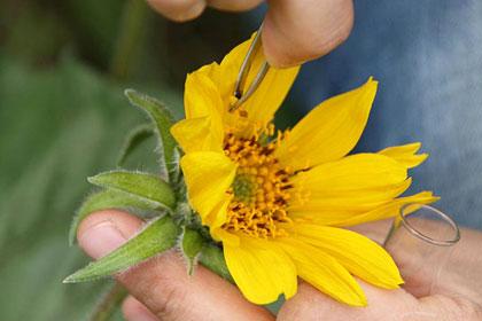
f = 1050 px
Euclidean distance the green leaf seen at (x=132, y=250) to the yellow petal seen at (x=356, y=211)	2.1 in.
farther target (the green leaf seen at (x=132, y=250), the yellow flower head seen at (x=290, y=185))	The yellow flower head.
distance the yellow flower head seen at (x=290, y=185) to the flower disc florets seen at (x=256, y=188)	0.3 in.
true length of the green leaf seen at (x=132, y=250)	1.1 in.
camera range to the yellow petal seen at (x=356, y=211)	9.7 in.
